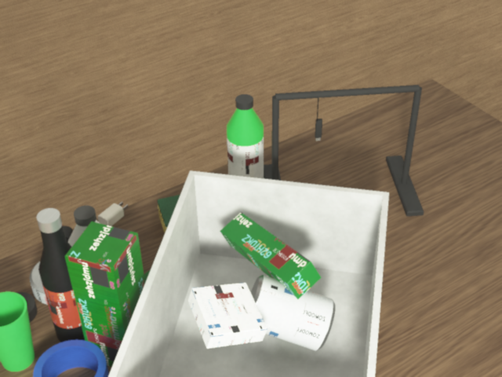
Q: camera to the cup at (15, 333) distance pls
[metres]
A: 1.031 metres.
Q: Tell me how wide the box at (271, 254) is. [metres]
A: 0.049 metres.
